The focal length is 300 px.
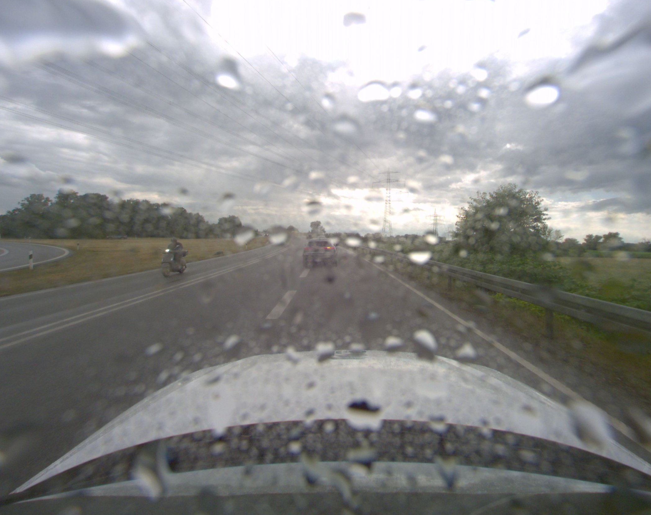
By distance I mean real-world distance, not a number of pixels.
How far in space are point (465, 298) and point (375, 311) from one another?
2461 millimetres

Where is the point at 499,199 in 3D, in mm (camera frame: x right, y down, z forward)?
(9725, -3174, 16092)

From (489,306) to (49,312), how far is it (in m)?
9.85

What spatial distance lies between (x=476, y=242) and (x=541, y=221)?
10.2ft

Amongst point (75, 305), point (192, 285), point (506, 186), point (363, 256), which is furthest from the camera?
point (363, 256)

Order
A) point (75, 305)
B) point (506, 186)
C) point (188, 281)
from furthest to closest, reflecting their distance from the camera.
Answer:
1. point (506, 186)
2. point (188, 281)
3. point (75, 305)

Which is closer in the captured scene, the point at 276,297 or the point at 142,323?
the point at 142,323

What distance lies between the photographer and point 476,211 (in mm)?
14583

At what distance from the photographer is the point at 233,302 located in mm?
7656

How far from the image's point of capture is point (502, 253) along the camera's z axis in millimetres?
13766

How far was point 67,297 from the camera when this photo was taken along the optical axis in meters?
8.94

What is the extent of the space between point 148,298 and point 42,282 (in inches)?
348

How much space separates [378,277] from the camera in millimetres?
11073

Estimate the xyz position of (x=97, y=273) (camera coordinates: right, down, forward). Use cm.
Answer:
(-1171, 78, 1612)

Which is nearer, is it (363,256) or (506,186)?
(506,186)

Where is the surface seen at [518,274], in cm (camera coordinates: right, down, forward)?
(647, 56, 980)

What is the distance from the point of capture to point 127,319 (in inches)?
249

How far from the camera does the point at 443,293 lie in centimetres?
804

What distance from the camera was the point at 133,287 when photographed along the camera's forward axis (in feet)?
34.6

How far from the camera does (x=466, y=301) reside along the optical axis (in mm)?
6941

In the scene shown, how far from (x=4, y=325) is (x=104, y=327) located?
2204mm

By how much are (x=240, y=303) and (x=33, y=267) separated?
1797 cm

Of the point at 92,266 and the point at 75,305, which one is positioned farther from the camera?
the point at 92,266
